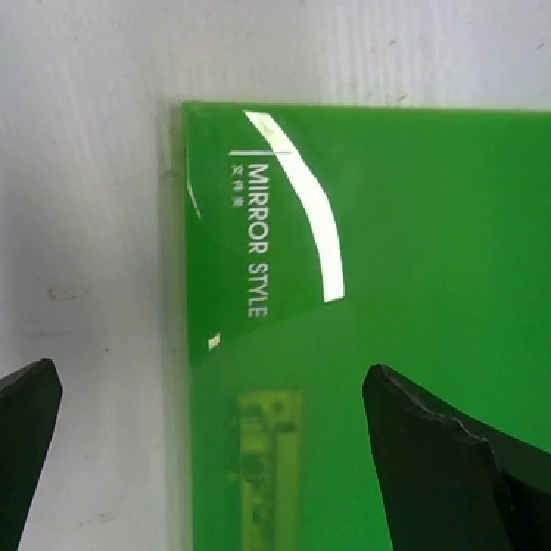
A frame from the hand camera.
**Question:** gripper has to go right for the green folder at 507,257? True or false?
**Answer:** True

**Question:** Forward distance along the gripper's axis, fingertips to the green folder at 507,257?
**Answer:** About 8.3 centimeters

